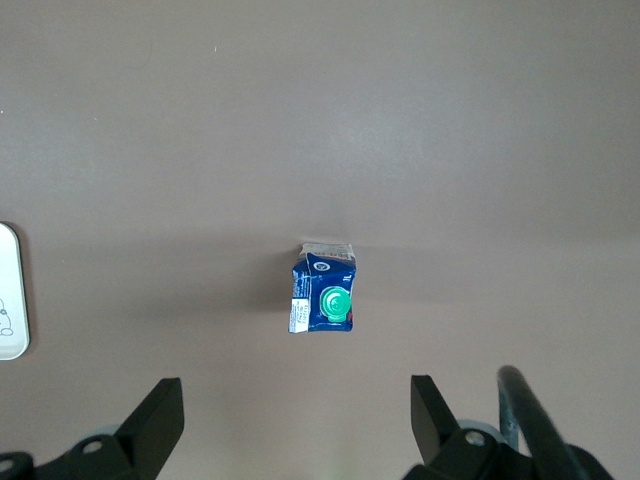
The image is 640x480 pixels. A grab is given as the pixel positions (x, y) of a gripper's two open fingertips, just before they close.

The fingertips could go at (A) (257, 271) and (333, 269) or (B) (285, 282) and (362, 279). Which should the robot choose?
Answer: B

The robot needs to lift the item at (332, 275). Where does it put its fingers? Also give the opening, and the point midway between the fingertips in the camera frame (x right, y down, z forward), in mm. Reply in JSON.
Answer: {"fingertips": [[284, 289], [359, 293]], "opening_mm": 83, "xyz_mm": [0, 55, 428]}

